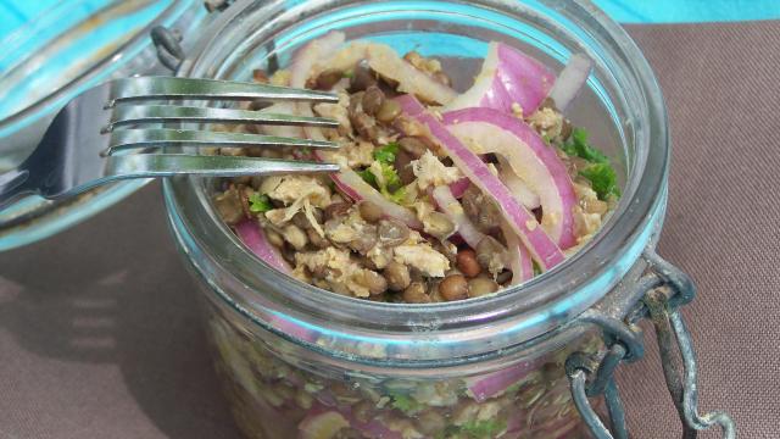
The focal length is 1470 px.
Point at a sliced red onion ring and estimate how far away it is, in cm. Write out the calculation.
Position in the image: (489, 187)
Opposite edges: (405, 95), (558, 262)
Size in the image = √((558 − 405)² + (262 − 95)²) = 226 px
Actual size ≈ 4.4 cm
Distance = focal length × actual size ÷ size in the image = 1470 × 4.4 ÷ 226 = 28.6 cm
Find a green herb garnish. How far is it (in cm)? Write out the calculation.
Position in the image: (596, 167)
Opposite edges: (572, 132), (616, 196)
Size in the image = √((616 − 572)² + (196 − 132)²) = 78 px
Actual size ≈ 1.6 cm
Distance = focal length × actual size ÷ size in the image = 1470 × 1.6 ÷ 78 = 30.2 cm
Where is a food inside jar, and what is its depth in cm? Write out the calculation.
Position in the image: (425, 174)
Opposite edges: (221, 189), (608, 164)
Size in the image = √((608 − 221)² + (189 − 164)²) = 388 px
Actual size ≈ 7.7 cm
Distance = focal length × actual size ÷ size in the image = 1470 × 7.7 ÷ 388 = 29.2 cm
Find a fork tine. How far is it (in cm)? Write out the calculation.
Position in the image: (202, 140)
Opposite edges: (112, 138), (336, 145)
Size in the image = √((336 − 112)² + (145 − 138)²) = 224 px
Actual size ≈ 4.4 cm
Distance = focal length × actual size ÷ size in the image = 1470 × 4.4 ÷ 224 = 28.9 cm
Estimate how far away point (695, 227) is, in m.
0.33
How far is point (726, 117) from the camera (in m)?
0.35
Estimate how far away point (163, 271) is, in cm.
35.3
